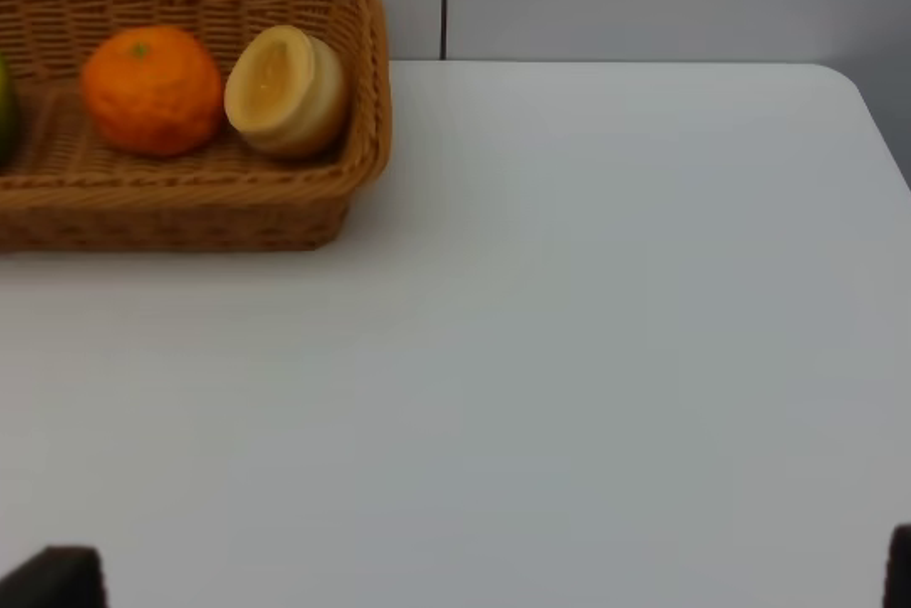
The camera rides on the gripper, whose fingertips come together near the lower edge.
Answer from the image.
The lateral shift required before the jaws line up with the tan basket at (71, 194) is 19 centimetres to the left.
Along where the gripper points, the separation between its tips and the tan basket at (71, 194) is 37 centimetres.
